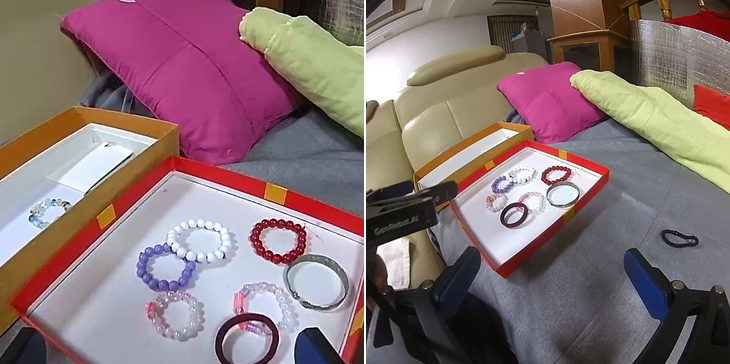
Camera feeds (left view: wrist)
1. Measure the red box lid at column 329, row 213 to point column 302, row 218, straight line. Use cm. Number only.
3.3
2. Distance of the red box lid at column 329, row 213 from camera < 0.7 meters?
Yes.
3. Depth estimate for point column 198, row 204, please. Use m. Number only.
0.390
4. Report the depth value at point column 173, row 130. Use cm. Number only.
43.9
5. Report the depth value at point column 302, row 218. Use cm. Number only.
36.4
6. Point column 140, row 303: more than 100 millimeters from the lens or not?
Yes.
